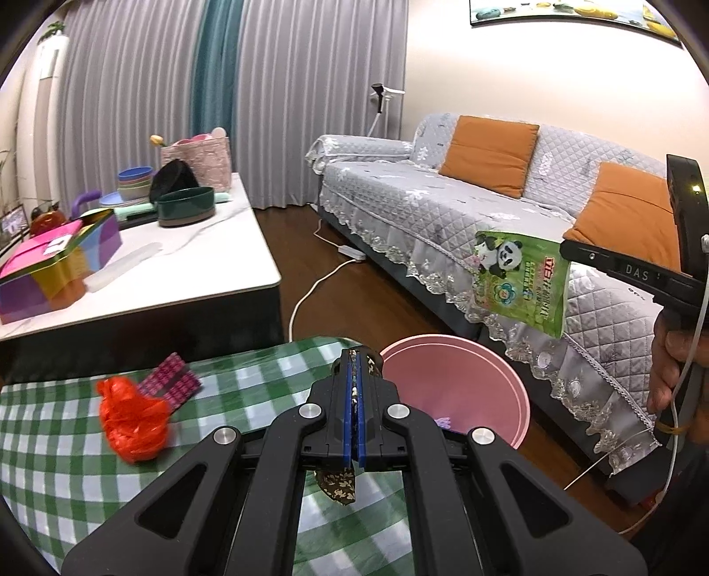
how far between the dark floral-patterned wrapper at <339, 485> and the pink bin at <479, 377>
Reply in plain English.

39.0 centimetres or so.

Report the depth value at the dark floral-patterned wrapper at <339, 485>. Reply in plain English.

That's 11.5 centimetres.

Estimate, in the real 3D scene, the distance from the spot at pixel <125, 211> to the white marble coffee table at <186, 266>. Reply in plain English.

The distance is about 43.2 centimetres.

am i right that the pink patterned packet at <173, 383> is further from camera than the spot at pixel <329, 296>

nope

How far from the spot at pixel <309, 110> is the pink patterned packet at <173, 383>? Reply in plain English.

It's about 213.4 centimetres.

